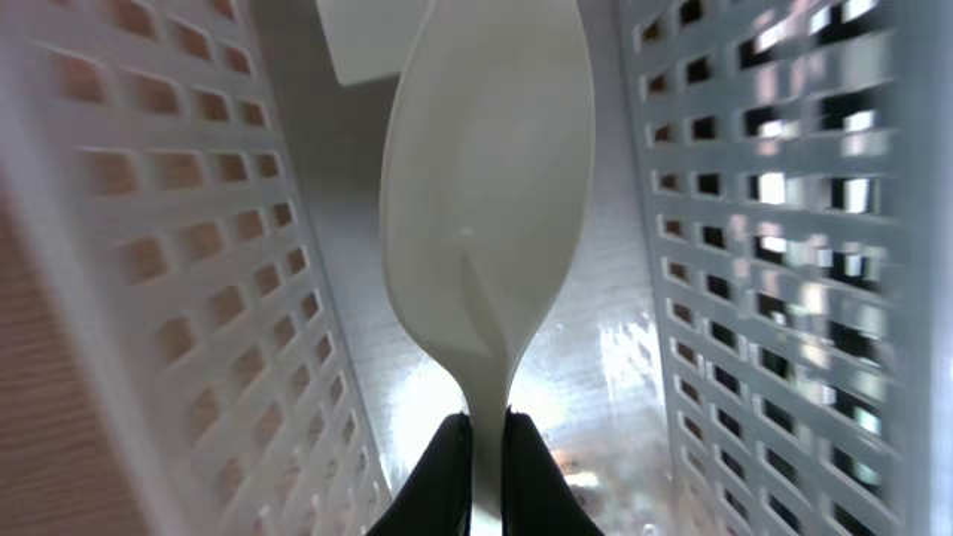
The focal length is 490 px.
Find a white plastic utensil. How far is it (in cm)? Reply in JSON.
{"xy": [487, 154], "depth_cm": 7.4}
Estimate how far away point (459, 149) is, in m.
0.07
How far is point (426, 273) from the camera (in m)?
0.08
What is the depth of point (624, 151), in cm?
15.4
